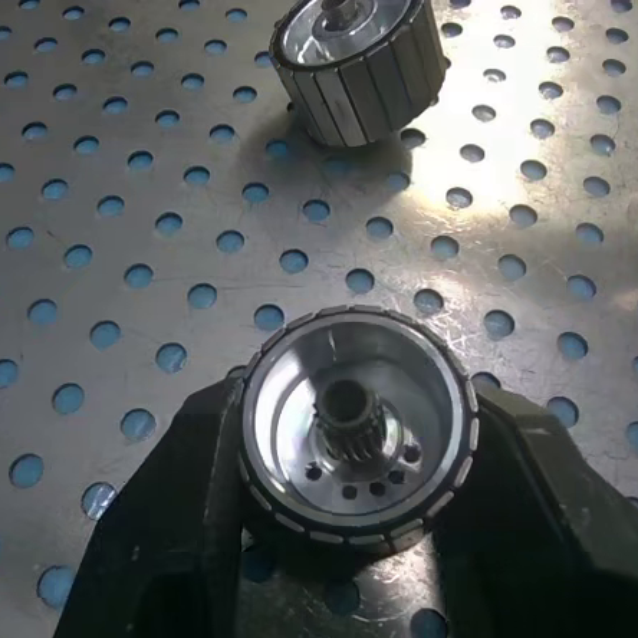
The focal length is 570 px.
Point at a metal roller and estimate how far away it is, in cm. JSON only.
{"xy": [361, 63], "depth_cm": 11.7}
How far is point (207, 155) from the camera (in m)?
0.142
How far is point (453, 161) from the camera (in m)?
0.139
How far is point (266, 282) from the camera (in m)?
0.124
